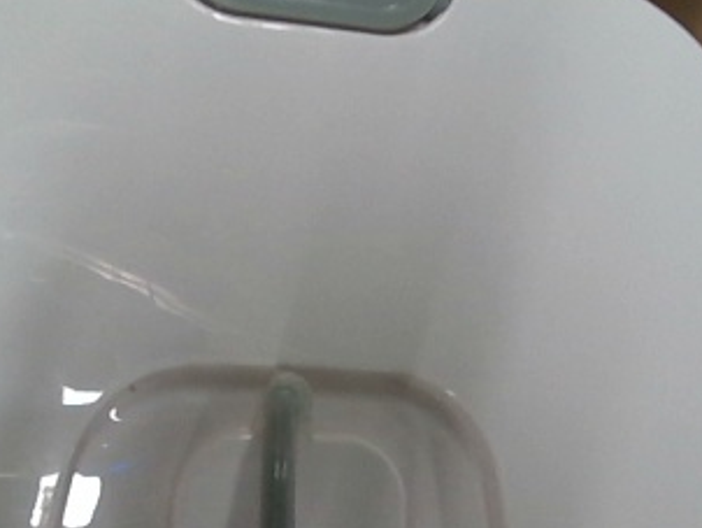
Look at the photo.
What distance separates point (475, 201) from the camera?
20.0 cm
How far does the camera sit from point (452, 182)?
19.9 cm
What's the depth to point (419, 412)?
20.5 cm
How far does the camera sit from point (521, 275)?
20.3 cm
What's the distance to point (431, 50) from the camera position?
19.0 cm
